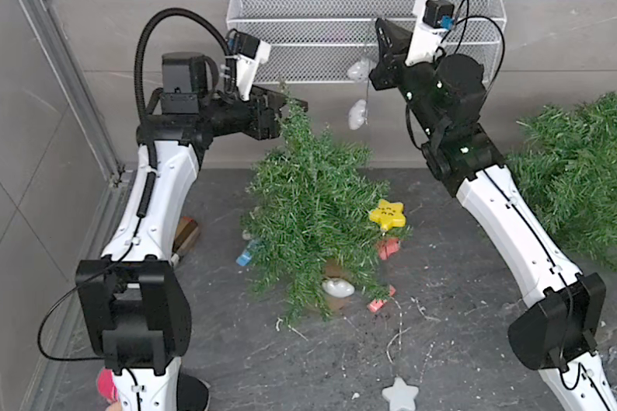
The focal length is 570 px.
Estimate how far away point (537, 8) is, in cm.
99.1
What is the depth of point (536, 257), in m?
0.681
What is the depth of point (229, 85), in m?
0.799
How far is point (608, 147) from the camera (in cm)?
80.4
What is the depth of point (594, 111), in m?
0.795
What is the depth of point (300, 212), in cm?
77.3
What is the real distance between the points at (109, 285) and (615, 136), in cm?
67.8
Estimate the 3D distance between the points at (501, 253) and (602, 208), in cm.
22.5
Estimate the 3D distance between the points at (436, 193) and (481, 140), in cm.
42.4
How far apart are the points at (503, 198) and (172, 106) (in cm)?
45.0
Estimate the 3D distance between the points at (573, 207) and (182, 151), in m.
0.560
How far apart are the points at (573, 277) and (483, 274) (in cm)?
39.6
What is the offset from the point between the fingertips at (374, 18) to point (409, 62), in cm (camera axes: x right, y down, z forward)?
4.7, 8.0, -5.4
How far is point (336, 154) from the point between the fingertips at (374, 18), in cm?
21.2
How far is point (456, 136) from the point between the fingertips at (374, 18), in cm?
23.4
